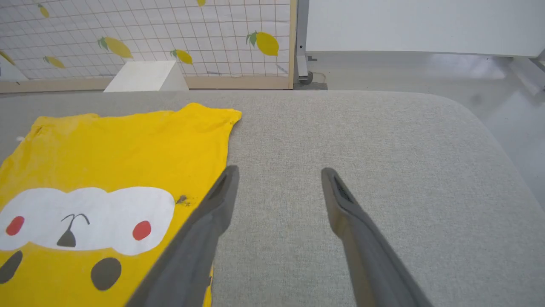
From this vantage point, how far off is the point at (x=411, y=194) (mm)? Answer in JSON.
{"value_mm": 244}
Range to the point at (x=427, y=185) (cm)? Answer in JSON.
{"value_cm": 25.3}
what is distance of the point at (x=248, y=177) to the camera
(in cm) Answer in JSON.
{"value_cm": 25.3}
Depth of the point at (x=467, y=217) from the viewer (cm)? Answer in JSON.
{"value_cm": 23.3}
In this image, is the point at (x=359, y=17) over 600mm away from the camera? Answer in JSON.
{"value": true}
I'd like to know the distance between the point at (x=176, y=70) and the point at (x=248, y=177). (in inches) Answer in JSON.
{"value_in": 29.9}
